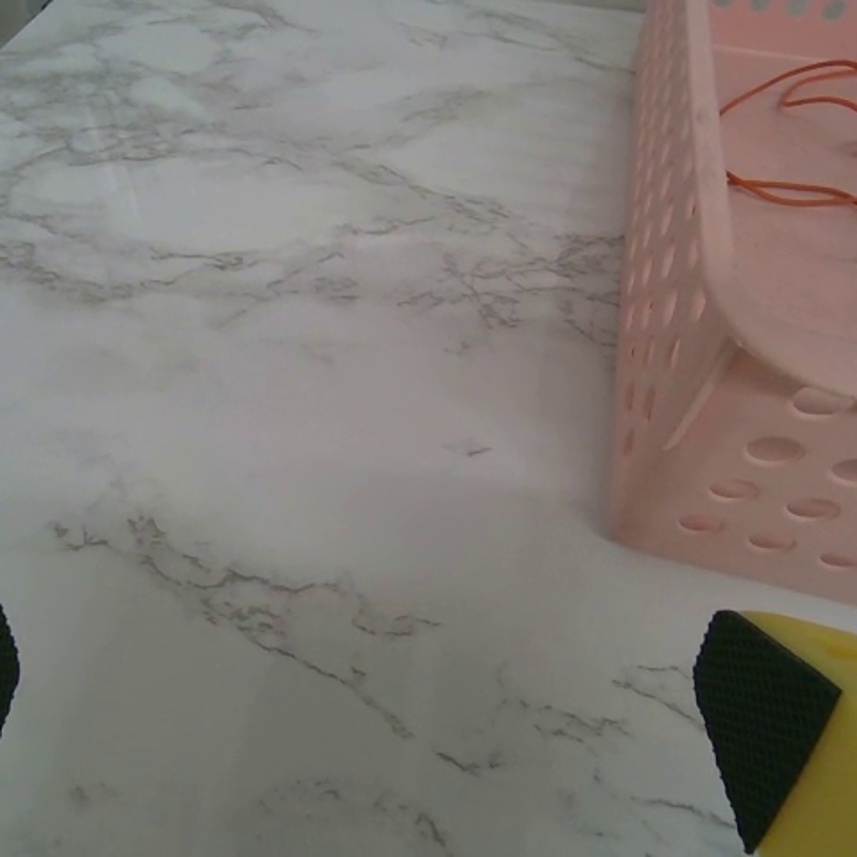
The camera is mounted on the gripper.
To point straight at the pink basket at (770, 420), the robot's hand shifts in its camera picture up.
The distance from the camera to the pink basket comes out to 4 inches.
